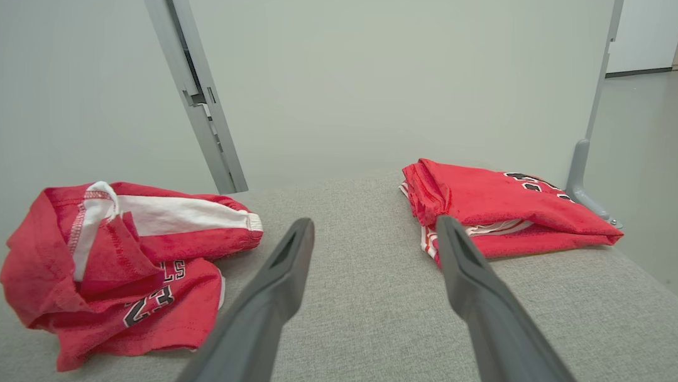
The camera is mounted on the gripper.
Depth of the spot at pixel (501, 234) from the viewer? Use cm. Format: JSON
Answer:
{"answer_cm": 30.5}
Depth of the spot at pixel (102, 131) from the viewer? Use cm. Format: JSON
Answer:
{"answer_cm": 75.7}
Depth of the spot at pixel (331, 12) from the viewer? Use cm. Format: JSON
Answer:
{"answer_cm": 67.4}
Depth of the spot at pixel (90, 195) from the viewer? Use cm. Format: JSON
Answer:
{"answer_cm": 24.9}
